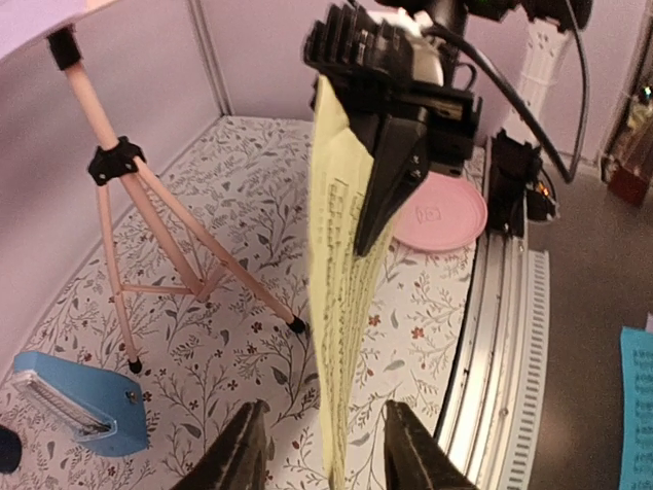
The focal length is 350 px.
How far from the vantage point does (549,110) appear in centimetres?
62.9

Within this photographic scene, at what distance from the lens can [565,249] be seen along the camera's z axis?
1.683 feet

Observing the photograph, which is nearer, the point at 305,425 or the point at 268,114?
the point at 305,425

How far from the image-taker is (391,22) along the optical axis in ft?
0.365

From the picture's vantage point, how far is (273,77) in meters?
0.837

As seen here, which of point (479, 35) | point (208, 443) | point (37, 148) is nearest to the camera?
point (208, 443)

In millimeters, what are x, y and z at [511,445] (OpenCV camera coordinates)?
(226, 245, 340)

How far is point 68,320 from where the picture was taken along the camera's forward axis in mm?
525

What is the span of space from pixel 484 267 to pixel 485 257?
0.019 meters

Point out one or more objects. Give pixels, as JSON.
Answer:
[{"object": "sheet", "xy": [342, 307]}]

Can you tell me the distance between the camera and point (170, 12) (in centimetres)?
67.2

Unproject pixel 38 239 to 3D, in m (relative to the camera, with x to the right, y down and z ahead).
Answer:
(-0.561, -0.009, 0.524)

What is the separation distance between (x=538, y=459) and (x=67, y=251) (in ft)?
2.887

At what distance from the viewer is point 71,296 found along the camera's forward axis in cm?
56.2

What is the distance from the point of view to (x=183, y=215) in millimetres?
346

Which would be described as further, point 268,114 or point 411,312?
point 268,114

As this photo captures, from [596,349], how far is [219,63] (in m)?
1.066

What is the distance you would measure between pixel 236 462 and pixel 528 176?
1.941 ft
